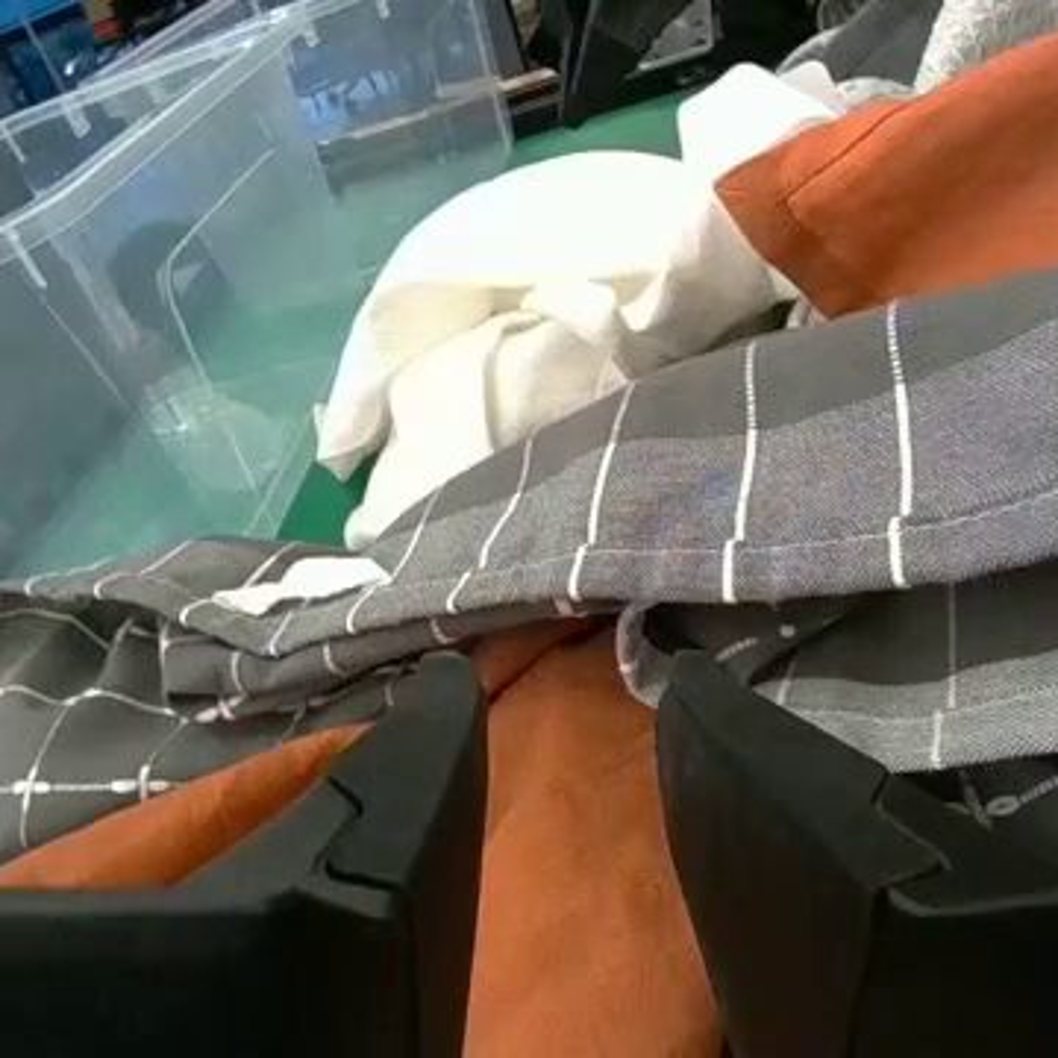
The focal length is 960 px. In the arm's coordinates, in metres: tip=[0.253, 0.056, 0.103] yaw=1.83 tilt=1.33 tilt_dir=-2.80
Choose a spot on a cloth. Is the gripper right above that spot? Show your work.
Cloth: at (592, 985)
Where the gripper would land: (671, 943)
Error right in the image ≈ -0.012 m
Error up in the image ≈ -0.004 m
Image right, in the arm's axes = (cos(yaw), sin(yaw)) = (cos(1.83), sin(1.83)) = (-0.256, 0.967)
Image up, in the arm's axes = (-sin(yaw), cos(yaw)) = (-0.967, -0.256)
Move = error right × image right + error up × image up = -0.012 × (-0.256, 0.967) + (-0.004) × (-0.967, -0.256) = (0.007, -0.011) m
Target = tip + move = (0.253, 0.056) + (0.007, -0.011) = (0.260, 0.045) m
Distance to move = √(0.007² + (-0.011)²) = 0.013 m
Lined up (within 0.02 m)? 0.013 < 0.02, so yes
